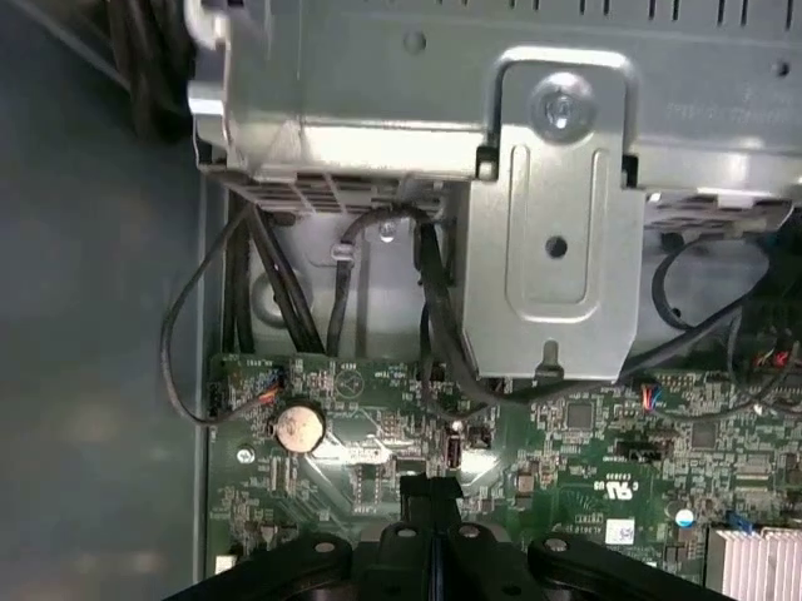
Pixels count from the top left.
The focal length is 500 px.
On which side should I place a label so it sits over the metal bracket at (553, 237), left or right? right
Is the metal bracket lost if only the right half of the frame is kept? no
